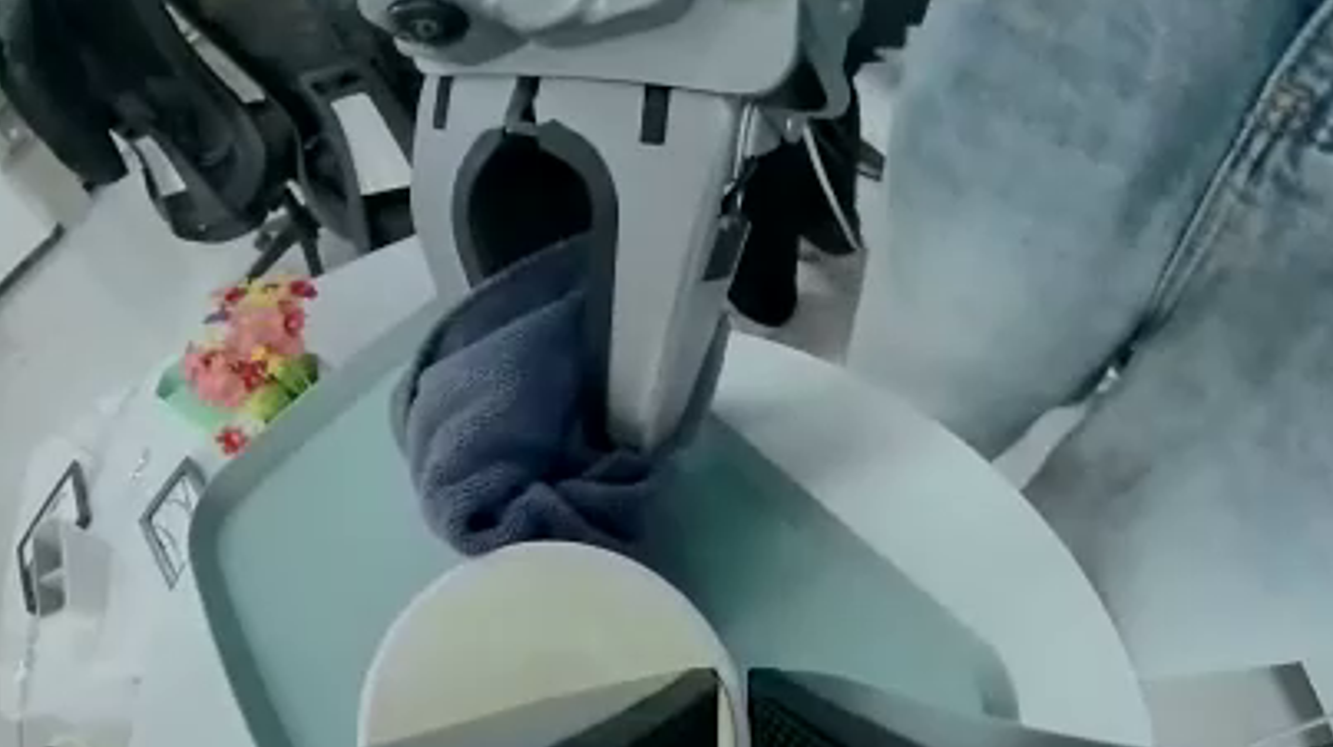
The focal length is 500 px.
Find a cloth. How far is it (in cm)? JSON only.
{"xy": [504, 454], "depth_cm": 10.9}
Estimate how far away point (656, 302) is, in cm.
10.8
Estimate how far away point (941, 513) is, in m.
0.20
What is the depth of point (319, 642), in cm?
17.2
